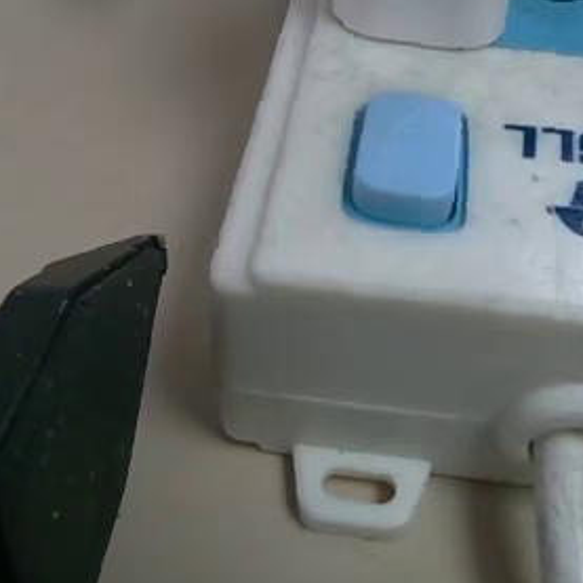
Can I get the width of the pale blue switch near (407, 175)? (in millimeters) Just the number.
11
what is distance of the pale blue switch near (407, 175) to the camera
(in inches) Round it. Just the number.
3
